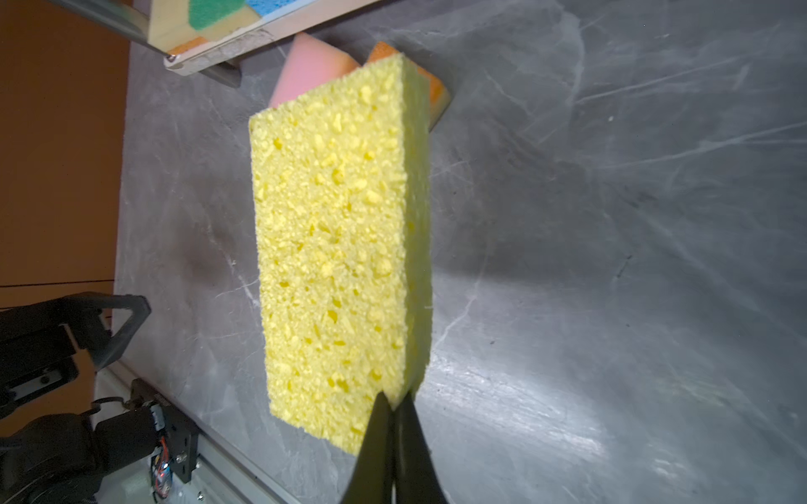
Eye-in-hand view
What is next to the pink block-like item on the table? An orange block-like item.
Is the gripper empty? No, it's holding a sponge.
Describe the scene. A dark gripper holds a yellow, porous sponge above a grey, marble-patterned surface. Behind it are a pink and an orange block-like item, near the edge of a multicoloured object at the top. Black mechanical parts and a brown area are visible on the left.
